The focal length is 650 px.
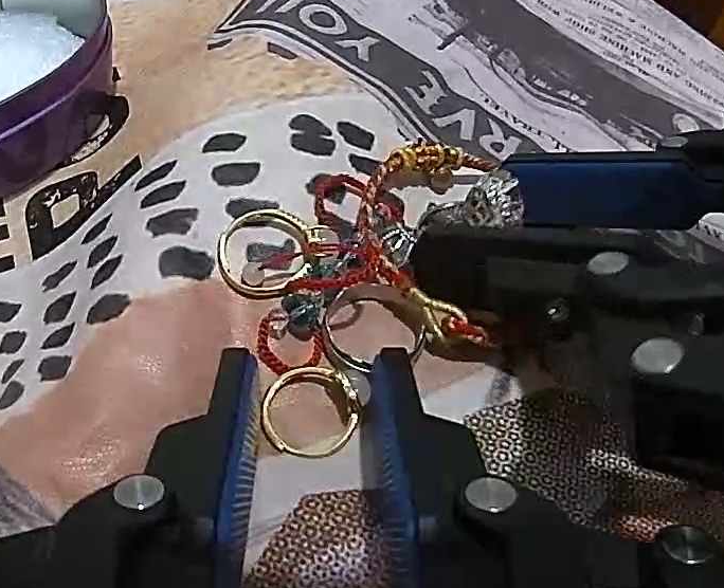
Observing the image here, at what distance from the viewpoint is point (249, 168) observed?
14.8cm

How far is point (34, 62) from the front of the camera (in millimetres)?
165

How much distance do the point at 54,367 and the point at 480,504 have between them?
0.09 meters

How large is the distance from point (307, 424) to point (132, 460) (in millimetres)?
31

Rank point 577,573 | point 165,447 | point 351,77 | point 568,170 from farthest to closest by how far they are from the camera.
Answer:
point 351,77 → point 568,170 → point 165,447 → point 577,573

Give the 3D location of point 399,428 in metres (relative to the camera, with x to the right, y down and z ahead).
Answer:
(0.006, 0.021, 0.099)

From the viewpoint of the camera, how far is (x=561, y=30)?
27.2 centimetres

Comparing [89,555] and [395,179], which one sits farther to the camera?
[395,179]

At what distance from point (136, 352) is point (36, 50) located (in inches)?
4.48

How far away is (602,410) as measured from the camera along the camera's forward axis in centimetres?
12.5

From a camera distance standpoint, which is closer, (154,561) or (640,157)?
(154,561)

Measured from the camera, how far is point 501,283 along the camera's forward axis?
120 millimetres

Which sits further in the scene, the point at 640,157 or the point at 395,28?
the point at 395,28

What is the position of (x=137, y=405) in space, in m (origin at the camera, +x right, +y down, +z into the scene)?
(-0.040, 0.021, 0.110)

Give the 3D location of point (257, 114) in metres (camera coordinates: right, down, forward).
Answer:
(-0.026, -0.045, 0.158)

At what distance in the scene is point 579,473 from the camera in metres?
0.11

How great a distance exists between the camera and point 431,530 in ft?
0.26

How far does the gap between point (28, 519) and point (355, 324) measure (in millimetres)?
74

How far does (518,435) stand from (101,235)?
0.10m

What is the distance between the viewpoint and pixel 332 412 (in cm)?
11.7

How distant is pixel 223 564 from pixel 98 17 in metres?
0.16

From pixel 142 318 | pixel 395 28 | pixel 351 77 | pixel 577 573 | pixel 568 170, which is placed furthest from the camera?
pixel 395 28

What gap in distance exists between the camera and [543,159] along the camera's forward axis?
0.15 metres
